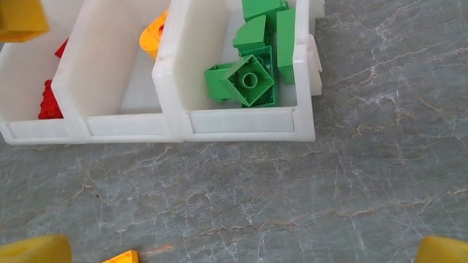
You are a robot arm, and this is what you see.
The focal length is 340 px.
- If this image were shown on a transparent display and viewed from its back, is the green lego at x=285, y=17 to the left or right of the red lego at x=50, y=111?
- left
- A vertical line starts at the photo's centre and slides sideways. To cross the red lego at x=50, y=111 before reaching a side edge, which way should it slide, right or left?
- left
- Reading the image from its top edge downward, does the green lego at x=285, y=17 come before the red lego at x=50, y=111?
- yes
